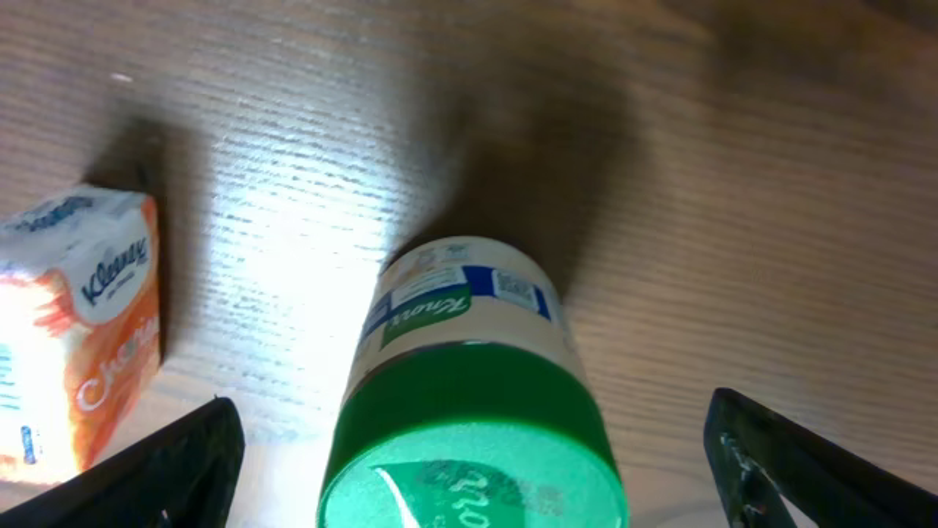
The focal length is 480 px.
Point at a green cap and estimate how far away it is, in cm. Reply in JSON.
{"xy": [471, 448], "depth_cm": 8.9}
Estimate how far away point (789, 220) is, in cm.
16.0
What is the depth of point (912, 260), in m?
0.168
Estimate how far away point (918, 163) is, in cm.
15.2
